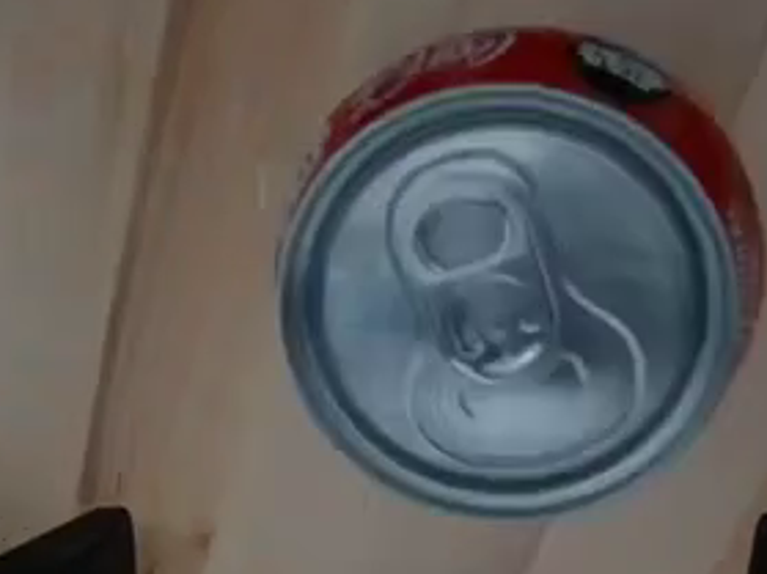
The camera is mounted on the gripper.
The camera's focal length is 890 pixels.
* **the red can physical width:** 56 millimeters.
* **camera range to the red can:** 102 millimeters.
